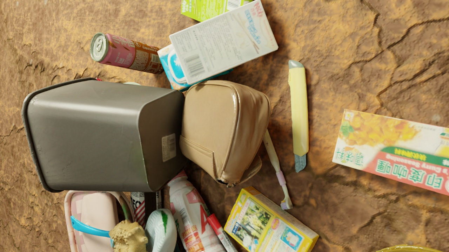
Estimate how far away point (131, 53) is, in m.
0.62
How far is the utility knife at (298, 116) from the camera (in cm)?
49.7
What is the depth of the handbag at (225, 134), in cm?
51.3
